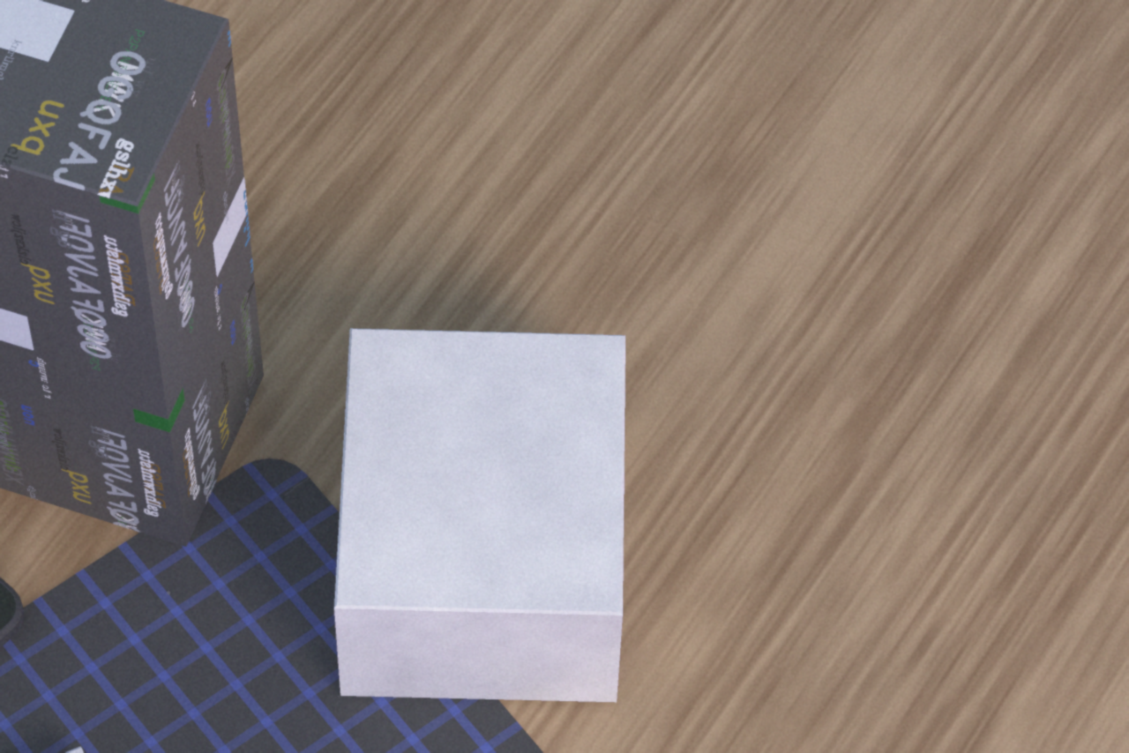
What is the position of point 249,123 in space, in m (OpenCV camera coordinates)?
(-0.114, -0.092, 1.338)

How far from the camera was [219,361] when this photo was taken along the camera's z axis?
3.987 ft

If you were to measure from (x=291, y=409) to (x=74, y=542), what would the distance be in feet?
0.291

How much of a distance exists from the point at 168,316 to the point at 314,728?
159 mm

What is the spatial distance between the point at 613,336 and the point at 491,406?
0.158ft

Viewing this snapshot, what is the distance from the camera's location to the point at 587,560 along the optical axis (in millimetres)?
1175

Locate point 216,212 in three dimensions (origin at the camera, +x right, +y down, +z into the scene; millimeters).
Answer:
(-109, -52, 1156)

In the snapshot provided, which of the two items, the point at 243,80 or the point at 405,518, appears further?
the point at 243,80

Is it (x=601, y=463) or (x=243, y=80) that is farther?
(x=243, y=80)

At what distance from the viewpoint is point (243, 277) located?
1.214m

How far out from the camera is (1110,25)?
1.369 m

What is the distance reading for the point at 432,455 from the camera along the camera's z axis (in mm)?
1194

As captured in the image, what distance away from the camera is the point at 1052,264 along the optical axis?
1.313m

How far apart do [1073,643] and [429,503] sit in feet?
0.738

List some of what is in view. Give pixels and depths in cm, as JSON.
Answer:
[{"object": "box", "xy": [482, 516], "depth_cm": 118.3}]

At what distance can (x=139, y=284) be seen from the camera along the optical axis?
1107mm

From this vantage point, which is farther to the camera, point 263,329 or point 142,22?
point 263,329

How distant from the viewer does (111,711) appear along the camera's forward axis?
1.215 m
